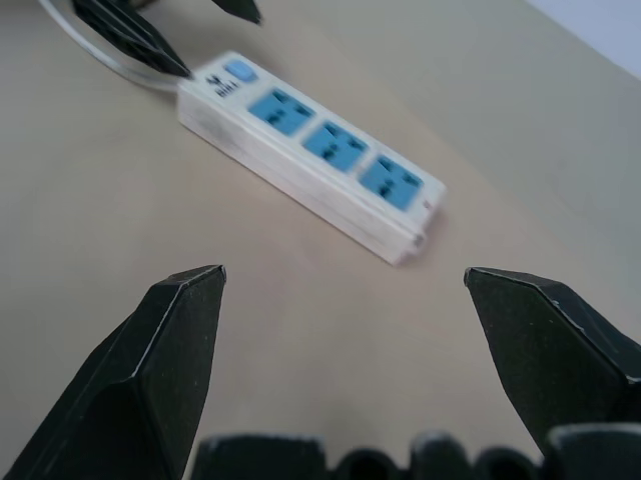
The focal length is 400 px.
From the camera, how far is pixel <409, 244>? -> About 23.0 cm.
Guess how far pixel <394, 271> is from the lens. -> 24.9 cm from the camera.
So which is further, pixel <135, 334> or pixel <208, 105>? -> Pixel <208, 105>.
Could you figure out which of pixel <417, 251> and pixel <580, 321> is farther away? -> Pixel <417, 251> is the farther one.
